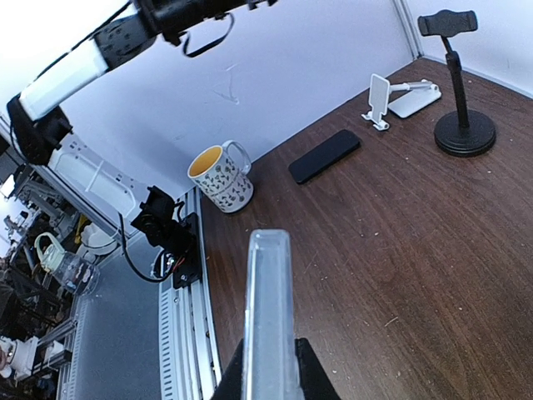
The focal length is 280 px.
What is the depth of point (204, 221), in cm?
62.5
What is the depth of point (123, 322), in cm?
53.5
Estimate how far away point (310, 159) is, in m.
0.556
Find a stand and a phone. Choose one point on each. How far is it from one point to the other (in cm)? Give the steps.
Stand: pixel (465, 132), depth ≈ 37.7 cm
Phone: pixel (331, 150), depth ≈ 53.7 cm
Offset in the image plane ≈ 19.8 cm
Depth offset = 53.7 − 37.7 = 16.0 cm
Straight-line distance = √(offset in the image plane² + depth offset²) = √(19.8² + 16.0²) = 25.5 cm
